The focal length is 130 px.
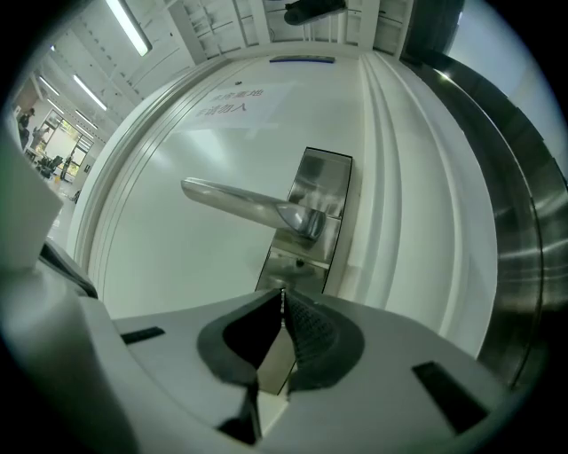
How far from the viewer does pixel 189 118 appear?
0.933ft

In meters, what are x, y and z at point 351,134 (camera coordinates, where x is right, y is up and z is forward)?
(0.113, 0.153, 0.185)

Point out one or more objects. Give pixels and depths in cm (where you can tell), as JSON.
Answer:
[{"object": "paper notice", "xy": [235, 102]}, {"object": "key", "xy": [282, 301]}, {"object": "lever handle", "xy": [244, 202], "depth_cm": 9.9}, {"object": "steel lock plate", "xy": [315, 204], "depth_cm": 15.0}]

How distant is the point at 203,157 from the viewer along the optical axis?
0.21 meters

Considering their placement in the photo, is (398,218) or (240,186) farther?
(240,186)

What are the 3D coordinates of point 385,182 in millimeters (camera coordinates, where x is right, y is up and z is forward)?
(109, 47, 121)

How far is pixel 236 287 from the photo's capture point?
5.61 inches

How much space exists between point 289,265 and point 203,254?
0.12 metres

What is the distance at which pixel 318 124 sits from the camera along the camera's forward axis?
7.90 inches

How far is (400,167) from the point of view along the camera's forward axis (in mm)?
120

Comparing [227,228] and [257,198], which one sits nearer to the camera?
[257,198]

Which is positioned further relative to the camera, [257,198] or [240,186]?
[240,186]

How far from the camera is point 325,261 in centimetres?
12.7

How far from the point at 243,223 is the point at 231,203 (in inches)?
2.57

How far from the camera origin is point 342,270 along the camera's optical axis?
131mm

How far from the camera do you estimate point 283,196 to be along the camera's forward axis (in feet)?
0.55

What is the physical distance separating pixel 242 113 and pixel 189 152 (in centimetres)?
14.5

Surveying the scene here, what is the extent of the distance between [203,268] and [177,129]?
1.338 feet
